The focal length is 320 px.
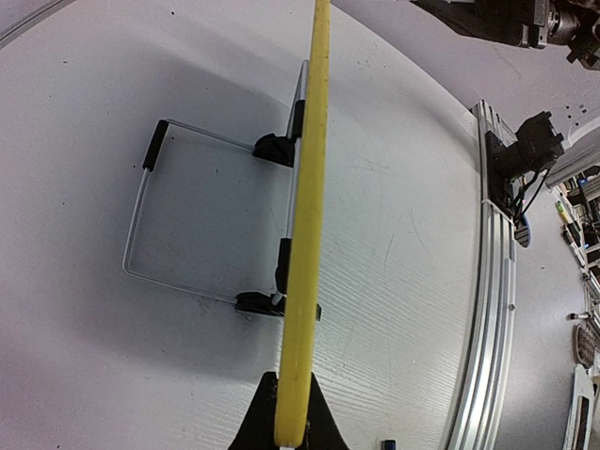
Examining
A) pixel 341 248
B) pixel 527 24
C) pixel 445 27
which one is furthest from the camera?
pixel 445 27

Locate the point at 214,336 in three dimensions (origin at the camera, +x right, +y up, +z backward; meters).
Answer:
(-0.069, -0.091, -0.244)

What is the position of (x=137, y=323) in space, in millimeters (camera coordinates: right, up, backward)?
(-127, -78, -221)

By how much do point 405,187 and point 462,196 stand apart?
0.134 m

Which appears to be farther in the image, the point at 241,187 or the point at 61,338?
the point at 241,187

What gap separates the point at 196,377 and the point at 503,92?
31.37 inches

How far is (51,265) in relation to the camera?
203mm

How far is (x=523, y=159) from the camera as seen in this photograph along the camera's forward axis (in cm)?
47.8

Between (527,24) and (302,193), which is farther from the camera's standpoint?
(527,24)

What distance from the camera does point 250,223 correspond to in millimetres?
295

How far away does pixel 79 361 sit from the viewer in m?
0.189

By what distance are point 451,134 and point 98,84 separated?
562 mm

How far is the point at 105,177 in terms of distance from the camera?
0.814ft

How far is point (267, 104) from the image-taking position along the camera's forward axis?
362 millimetres

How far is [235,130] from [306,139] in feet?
0.896

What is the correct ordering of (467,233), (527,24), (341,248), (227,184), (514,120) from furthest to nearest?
(514,120), (467,233), (341,248), (227,184), (527,24)

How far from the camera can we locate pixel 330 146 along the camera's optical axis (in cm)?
37.8

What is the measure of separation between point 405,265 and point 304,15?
448 mm

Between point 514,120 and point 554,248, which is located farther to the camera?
point 514,120

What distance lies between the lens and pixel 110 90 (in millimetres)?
278

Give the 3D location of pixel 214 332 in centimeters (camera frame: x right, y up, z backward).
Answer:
(-6.9, -8.8, -24.5)

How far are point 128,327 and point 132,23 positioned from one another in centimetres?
37.0

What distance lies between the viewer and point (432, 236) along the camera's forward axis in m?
0.401
